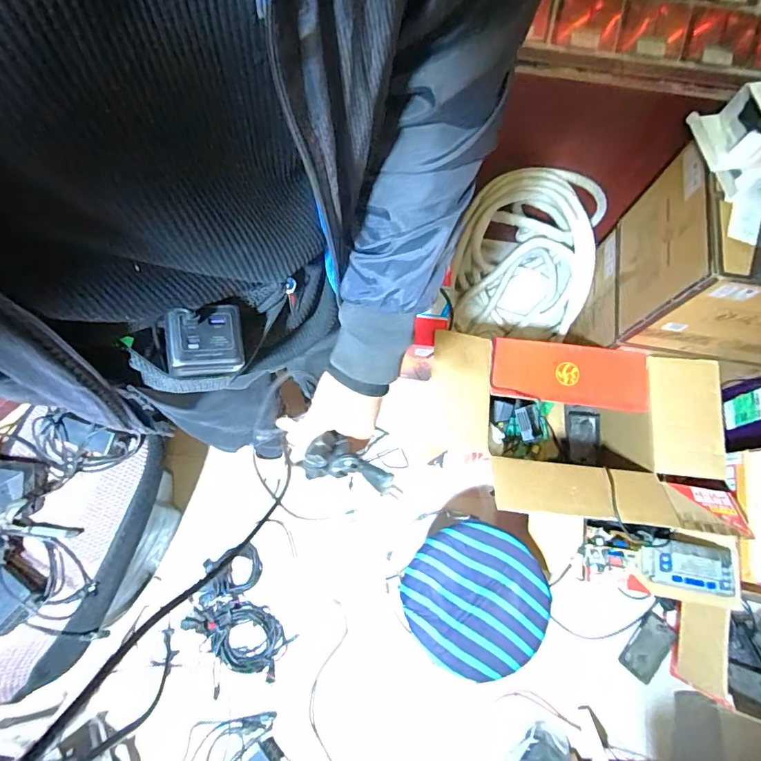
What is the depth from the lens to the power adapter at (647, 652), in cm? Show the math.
Edges: (666, 619), (632, 674)
True size across the view ≈ 16.4 cm
Apparent size = √((666 - 632)² + (674 - 619)²) = 65 px
Focal length ≈ 460 px
Distance from the camera = focal length × true size / apparent size = 460 × 16.4 / 65 = 116.1 cm
